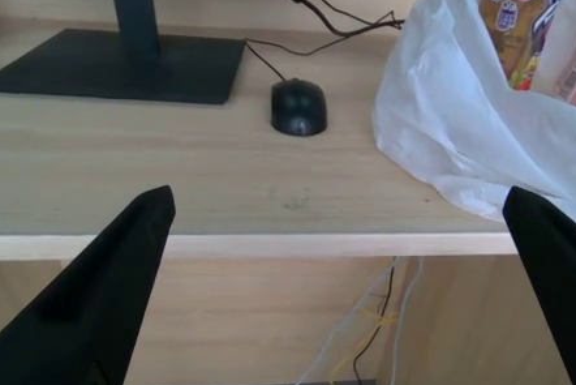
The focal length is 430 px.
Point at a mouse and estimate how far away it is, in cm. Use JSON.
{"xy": [299, 98], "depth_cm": 38.0}
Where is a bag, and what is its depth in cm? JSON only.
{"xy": [481, 137], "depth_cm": 29.3}
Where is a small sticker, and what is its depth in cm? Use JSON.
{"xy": [507, 18], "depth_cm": 33.4}
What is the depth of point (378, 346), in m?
1.094
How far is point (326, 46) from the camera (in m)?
0.567
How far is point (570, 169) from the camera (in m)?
0.257
